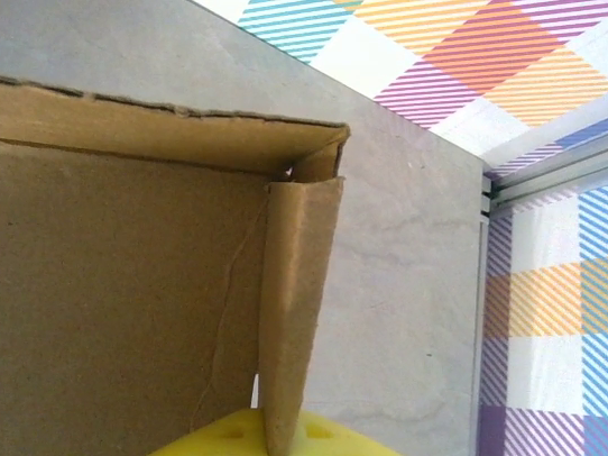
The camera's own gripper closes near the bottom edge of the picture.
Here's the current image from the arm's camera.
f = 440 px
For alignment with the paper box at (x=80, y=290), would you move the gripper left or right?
left
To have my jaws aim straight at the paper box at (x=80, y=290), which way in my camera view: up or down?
up
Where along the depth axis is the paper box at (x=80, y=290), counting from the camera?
10.4 cm
